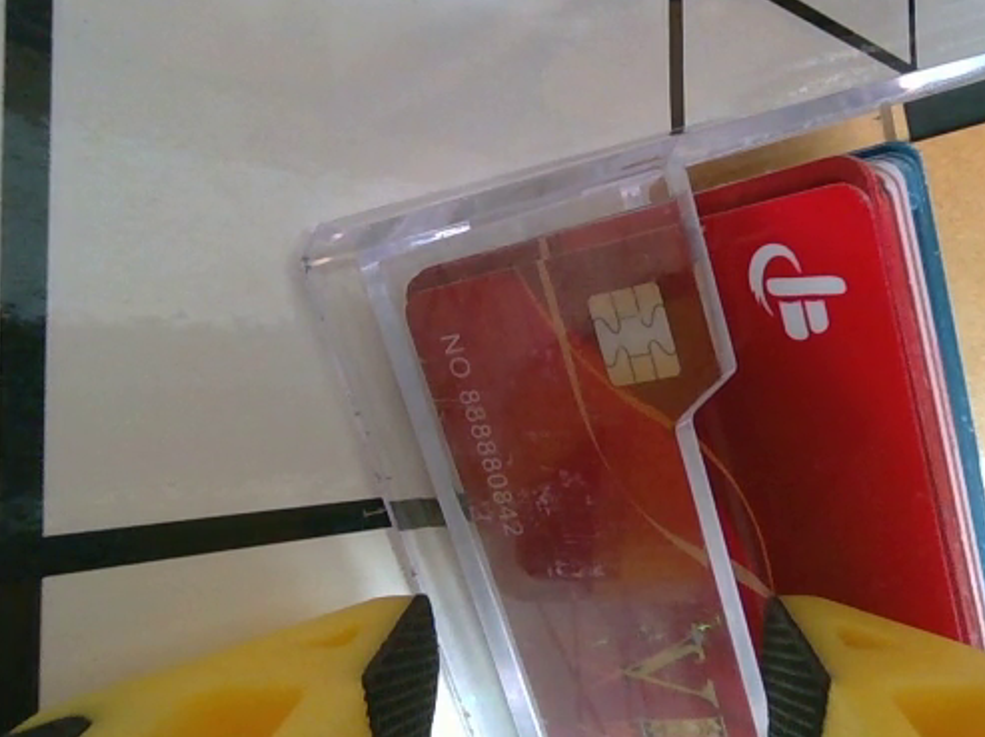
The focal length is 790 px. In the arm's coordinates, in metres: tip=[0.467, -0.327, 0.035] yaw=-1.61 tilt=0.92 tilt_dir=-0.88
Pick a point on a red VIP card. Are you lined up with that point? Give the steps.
Red VIP card: at (550, 442)
Spot straight below the gripper: (595, 633)
Offset right in the picture ≈ -0.010 m
Offset up in the picture ≈ 0.024 m
Picture right, in the arm's axes = (cos(yaw), sin(yaw)) = (cos(-1.61), sin(-1.61)) = (-0.039, -0.999)
Picture up, in the arm's axes = (-sin(yaw), cos(yaw)) = (0.999, -0.039)
Move = offset right · picture right + offset up · picture up = -0.010 · (-0.039, -0.999) + 0.024 · (0.999, -0.039) = (0.024, 0.009) m
Target = tip + move = (0.467, -0.327) + (0.024, 0.009) = (0.491, -0.318) m
Length of the move = √(0.024² + 0.009²) = 0.026 m
Lined up (within 0.02 m)? 0.026 ≥ 0.02, so no
